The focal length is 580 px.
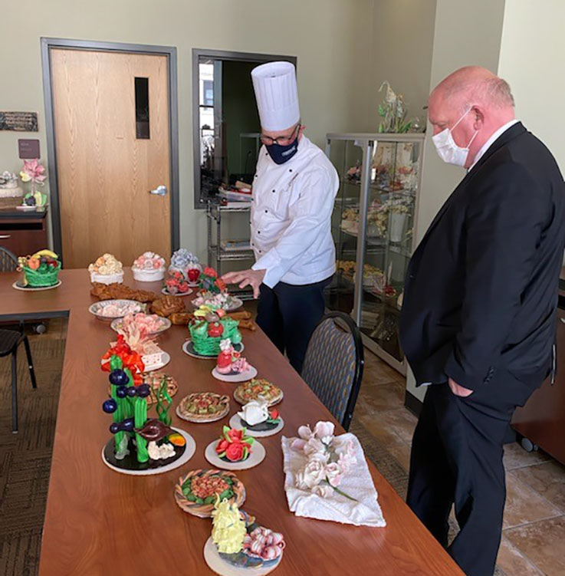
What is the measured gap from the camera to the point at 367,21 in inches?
185

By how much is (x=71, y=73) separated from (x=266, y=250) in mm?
2559

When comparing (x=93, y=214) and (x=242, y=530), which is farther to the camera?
(x=93, y=214)

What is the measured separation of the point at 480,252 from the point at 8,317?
1710 mm

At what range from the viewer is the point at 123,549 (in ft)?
3.23

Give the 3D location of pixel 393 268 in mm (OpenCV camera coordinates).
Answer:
(745, -128, 3859)

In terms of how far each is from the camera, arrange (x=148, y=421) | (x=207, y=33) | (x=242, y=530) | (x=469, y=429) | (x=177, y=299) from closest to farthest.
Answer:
(x=242, y=530), (x=148, y=421), (x=469, y=429), (x=177, y=299), (x=207, y=33)

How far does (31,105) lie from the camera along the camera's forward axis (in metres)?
4.16

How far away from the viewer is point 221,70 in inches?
179

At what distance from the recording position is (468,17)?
2465 mm

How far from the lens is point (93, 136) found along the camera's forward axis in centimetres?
438

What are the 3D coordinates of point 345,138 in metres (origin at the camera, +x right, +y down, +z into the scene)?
(0.45, -1.08, 4.14)

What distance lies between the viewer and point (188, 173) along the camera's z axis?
461cm

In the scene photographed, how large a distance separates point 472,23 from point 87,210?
315 centimetres

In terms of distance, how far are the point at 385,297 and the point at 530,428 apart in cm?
145

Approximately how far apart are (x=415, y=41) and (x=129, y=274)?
2.67 m

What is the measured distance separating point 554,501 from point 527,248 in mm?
1448

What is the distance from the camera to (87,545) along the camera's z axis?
39.0 inches

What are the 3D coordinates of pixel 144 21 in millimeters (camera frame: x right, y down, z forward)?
(-1014, -1955, 4234)

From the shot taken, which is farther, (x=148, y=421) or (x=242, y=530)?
(x=148, y=421)

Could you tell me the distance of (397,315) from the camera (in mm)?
3781

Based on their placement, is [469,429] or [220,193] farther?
[220,193]

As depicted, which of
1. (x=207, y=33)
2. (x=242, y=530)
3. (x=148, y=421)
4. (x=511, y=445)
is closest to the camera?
(x=242, y=530)
